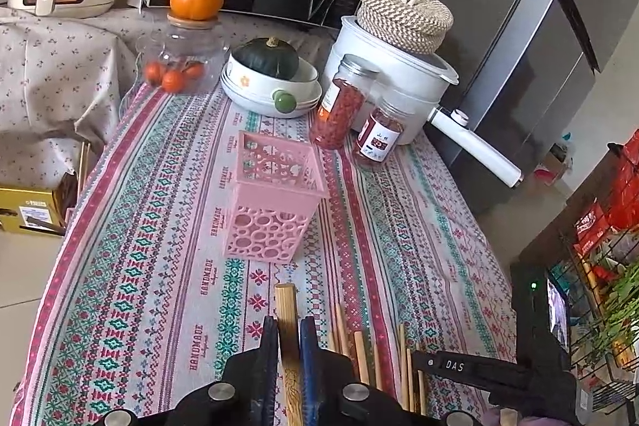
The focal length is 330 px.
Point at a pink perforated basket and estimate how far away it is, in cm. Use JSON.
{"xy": [280, 188], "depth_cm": 27.0}
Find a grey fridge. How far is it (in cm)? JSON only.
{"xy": [512, 37], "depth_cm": 49.7}
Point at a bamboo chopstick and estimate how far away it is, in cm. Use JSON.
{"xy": [286, 294], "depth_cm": 12.9}
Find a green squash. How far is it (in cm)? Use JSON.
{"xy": [271, 56], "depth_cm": 47.6}
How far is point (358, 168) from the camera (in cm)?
52.4
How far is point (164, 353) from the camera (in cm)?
25.0
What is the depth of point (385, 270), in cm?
39.3
